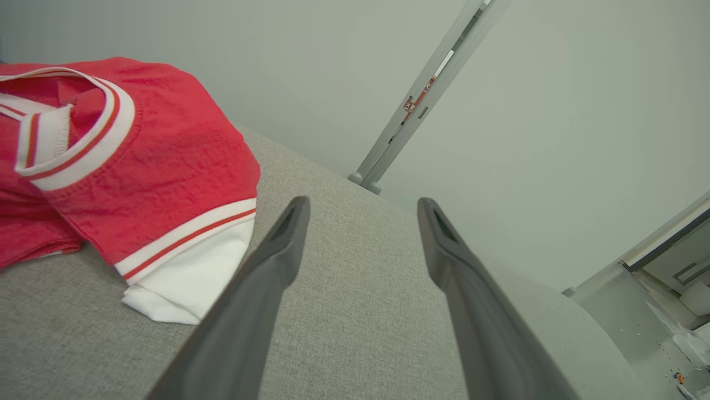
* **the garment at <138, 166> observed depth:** 7.1 inches.
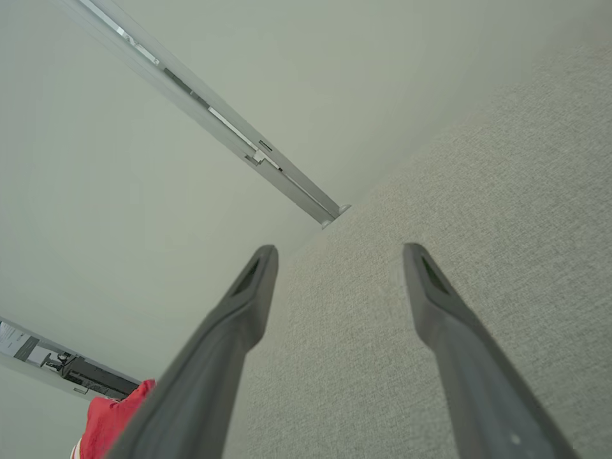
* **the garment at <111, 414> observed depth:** 17.7 inches.
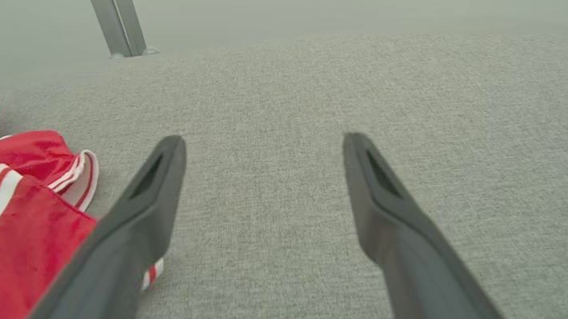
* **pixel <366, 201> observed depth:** 3.5 inches.
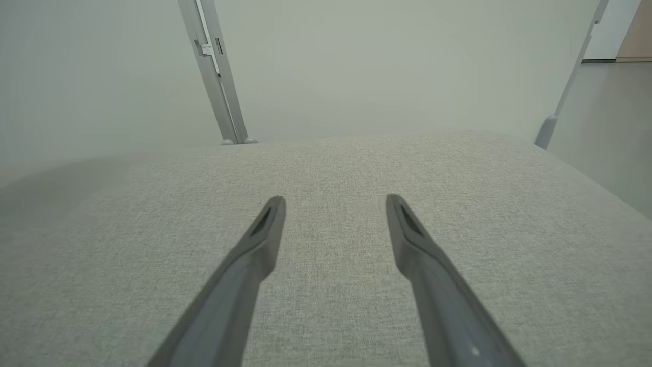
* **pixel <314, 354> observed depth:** 5.9 inches.
